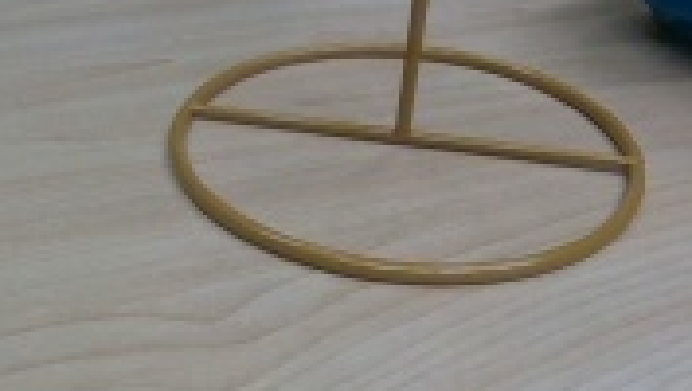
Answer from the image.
Operator: Judging from the image, how far is the spot at [482, 158] from the spot at [306, 283], in cm? A rough figure will do.
Robot: roughly 9 centimeters
Operator: If I drew a straight line from the spot at [283, 271] to the spot at [525, 197], how long would it be, in cm? A rough figure will do.
Robot: roughly 9 centimeters
Operator: In this picture, how far from the camera is the spot at [533, 158], in cm? A rough figure will do.
Robot: roughly 30 centimeters
Operator: I want to know how far the spot at [283, 271] is from the camera. [cm] A rough figure will do.
Robot: roughly 23 centimeters
Operator: need distance the spot at [533, 158] to the spot at [244, 303]
[cm] A rough figure will do.
Robot: roughly 12 centimeters
